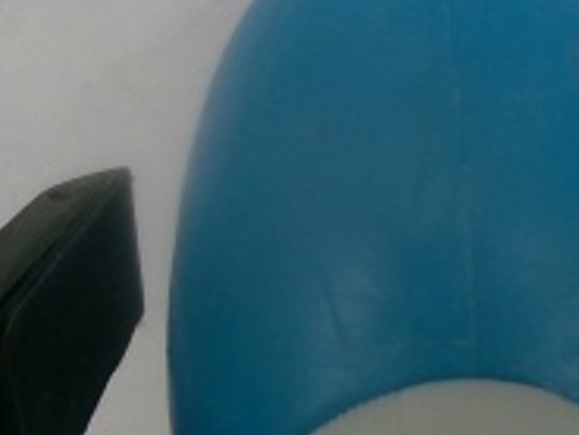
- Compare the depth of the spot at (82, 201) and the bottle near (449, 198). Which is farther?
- The spot at (82, 201).
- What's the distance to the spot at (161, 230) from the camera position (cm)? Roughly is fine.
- About 23 cm.
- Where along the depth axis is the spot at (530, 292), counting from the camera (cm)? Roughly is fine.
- About 7 cm.
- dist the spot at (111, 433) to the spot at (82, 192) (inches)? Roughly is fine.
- About 7 in.
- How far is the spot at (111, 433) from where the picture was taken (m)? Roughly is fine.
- About 0.26 m.
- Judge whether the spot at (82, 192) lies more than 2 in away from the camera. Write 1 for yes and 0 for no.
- 1
